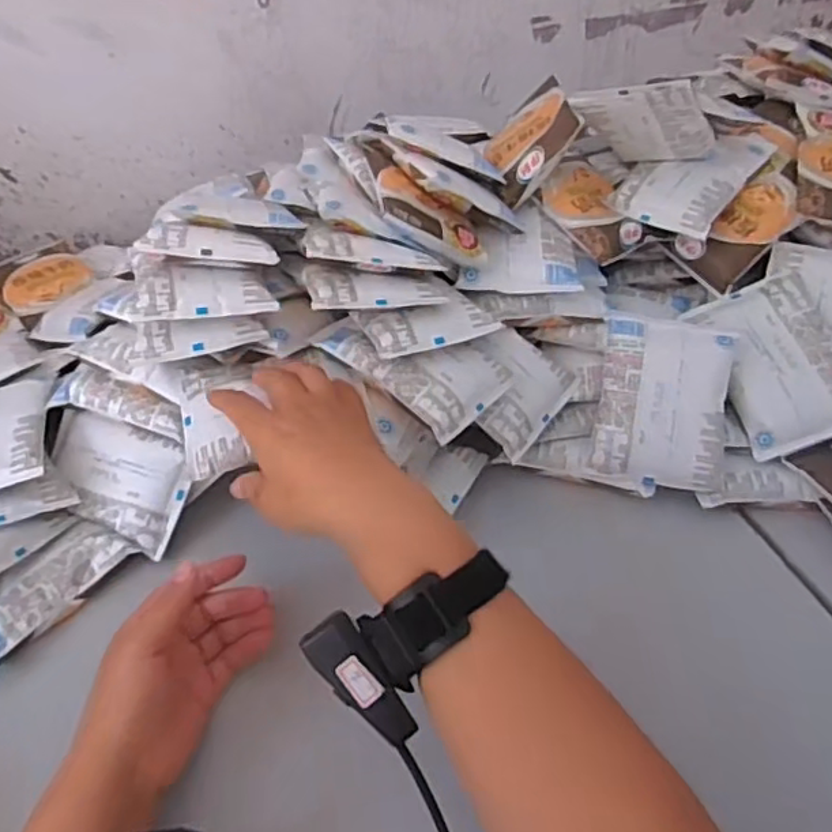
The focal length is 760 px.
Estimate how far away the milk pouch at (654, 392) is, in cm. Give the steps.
Opposite edges: (672, 320), (651, 489)
True size ≈ 12.9 cm
Size in pixels = √((672 - 651)² + (489 - 320)²) = 170 px
Depth = focal length · true size / size in pixels = 760 · 12.9 / 170 = 57.7 cm
